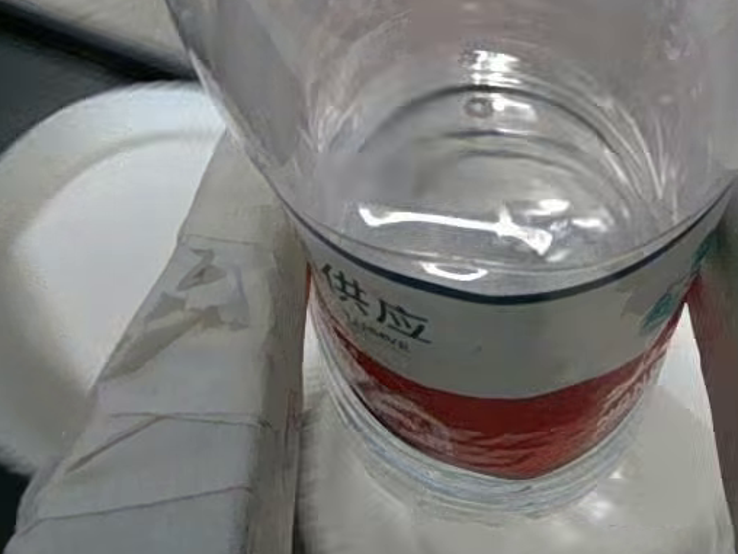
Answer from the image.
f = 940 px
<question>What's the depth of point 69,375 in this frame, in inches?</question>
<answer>Seen from the camera, point 69,375 lies at a depth of 9.4 in.</answer>
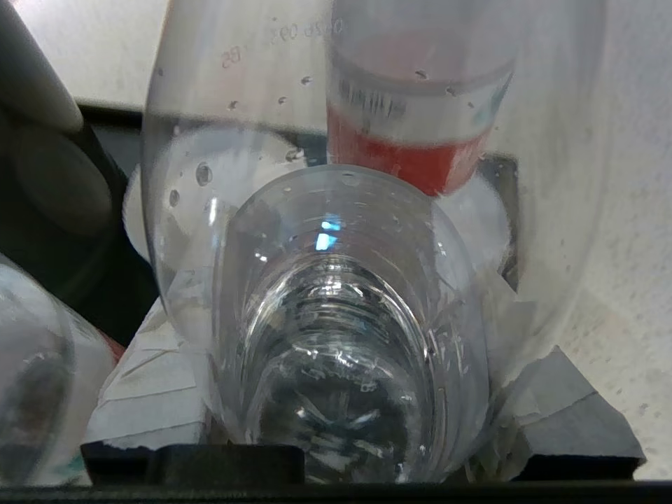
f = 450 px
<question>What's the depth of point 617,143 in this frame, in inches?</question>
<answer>Seen from the camera, point 617,143 lies at a depth of 11.5 in.</answer>
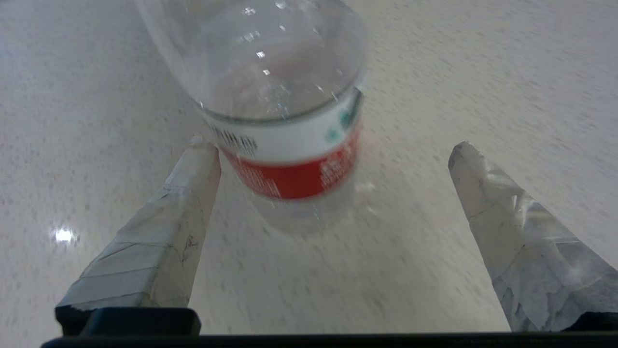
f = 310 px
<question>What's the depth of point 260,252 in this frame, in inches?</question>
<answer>Seen from the camera, point 260,252 lies at a depth of 7.6 in.</answer>
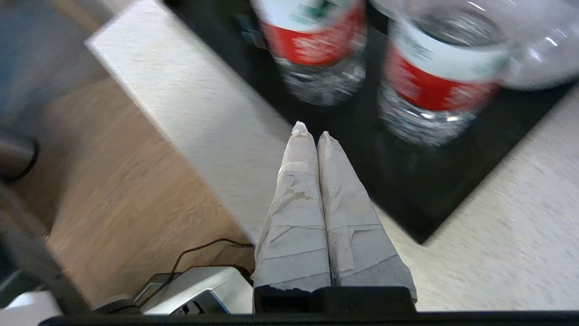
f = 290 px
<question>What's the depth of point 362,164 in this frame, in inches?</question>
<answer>Seen from the camera, point 362,164 lies at a depth of 9.3 in.</answer>
